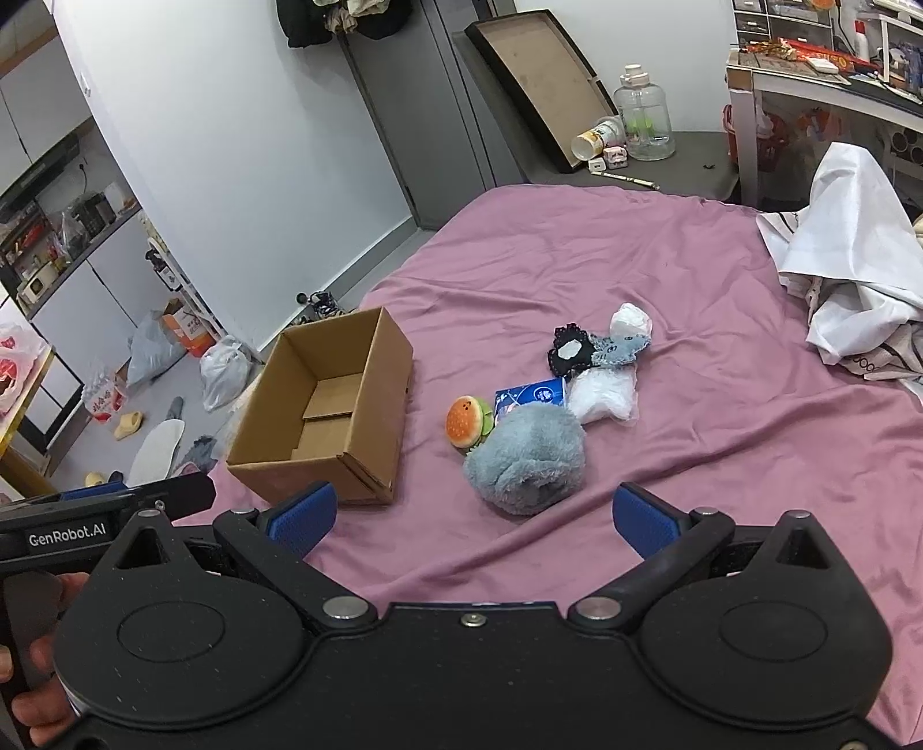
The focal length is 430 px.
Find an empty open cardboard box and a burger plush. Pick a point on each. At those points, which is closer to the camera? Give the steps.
Empty open cardboard box: at (329, 409), depth ≈ 52.0 cm
Burger plush: at (469, 422), depth ≈ 40.4 cm
Compare the depths: 40.4 < 52.0
Closer: burger plush
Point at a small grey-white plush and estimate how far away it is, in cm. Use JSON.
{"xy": [617, 352], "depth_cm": 39.4}
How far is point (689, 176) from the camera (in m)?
0.724
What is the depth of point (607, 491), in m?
0.322
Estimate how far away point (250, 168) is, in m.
1.229
